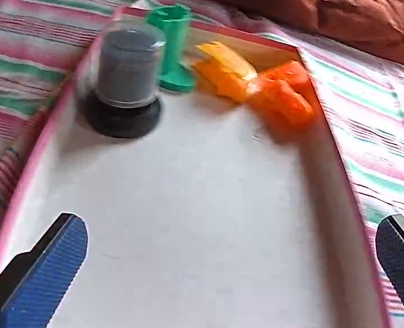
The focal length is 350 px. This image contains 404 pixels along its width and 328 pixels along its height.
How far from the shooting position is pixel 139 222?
194 millimetres

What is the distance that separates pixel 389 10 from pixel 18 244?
59.0cm

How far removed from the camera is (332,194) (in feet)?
0.750

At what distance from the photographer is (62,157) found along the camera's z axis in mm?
209

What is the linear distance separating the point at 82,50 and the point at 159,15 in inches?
3.61

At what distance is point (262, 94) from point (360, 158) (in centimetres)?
10.6

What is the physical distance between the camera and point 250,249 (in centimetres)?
19.9

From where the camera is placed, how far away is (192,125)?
25.8 cm

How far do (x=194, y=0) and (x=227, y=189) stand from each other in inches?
12.15

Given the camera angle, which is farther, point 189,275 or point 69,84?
point 69,84

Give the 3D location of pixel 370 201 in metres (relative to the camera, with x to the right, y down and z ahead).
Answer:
(0.131, 0.033, 0.250)

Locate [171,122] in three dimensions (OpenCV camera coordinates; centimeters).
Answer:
(-2.3, -3.0, 25.5)

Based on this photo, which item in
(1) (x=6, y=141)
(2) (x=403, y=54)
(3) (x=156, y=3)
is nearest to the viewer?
(1) (x=6, y=141)

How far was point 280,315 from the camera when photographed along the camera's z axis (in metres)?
0.173

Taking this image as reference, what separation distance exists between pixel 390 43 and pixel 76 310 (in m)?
0.531

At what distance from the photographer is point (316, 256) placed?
0.203m

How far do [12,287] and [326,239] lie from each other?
0.190m

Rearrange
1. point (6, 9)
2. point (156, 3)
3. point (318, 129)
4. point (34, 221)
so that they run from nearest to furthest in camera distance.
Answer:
point (34, 221)
point (318, 129)
point (6, 9)
point (156, 3)

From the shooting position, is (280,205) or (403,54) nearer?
(280,205)

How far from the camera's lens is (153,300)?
0.165 metres

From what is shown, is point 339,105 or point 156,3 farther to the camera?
point 156,3

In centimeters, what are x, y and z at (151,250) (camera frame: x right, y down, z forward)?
(-2.8, 4.7, 18.5)

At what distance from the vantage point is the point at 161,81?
277 millimetres
